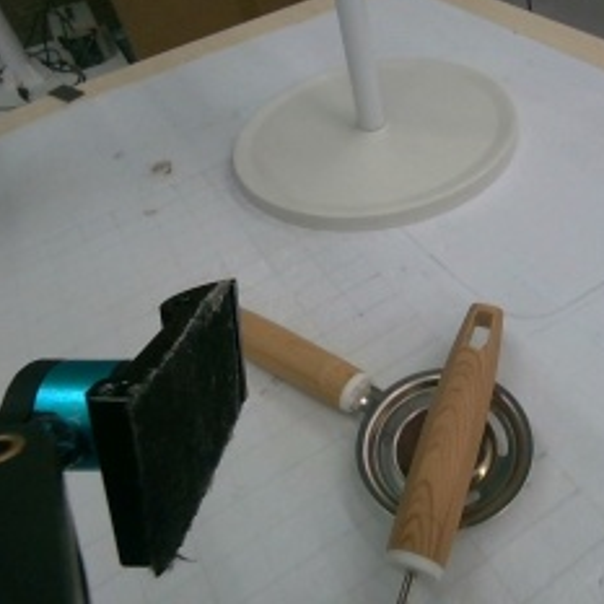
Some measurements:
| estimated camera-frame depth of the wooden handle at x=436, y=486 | 20 centimeters |
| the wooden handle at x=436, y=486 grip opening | 2 centimeters |
